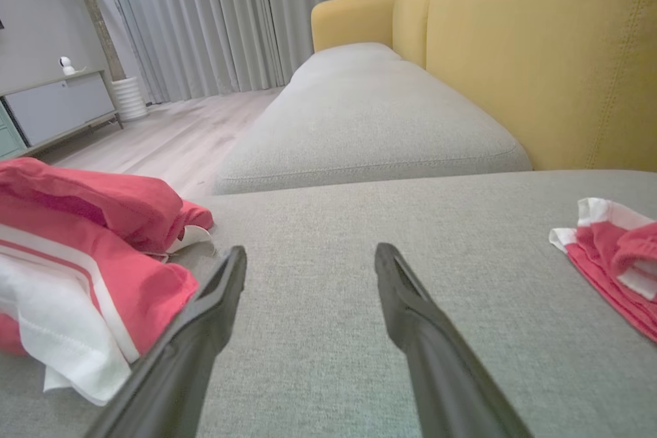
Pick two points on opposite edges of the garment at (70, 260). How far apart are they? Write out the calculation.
True span ≈ 12.6 cm
Edges: (42, 361), (95, 173)
Apparent span = √((95 - 42)² + (361 - 173)²) = 195 px
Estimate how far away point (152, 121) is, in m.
2.852
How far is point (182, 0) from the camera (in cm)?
312.1
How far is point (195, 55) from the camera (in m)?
3.379
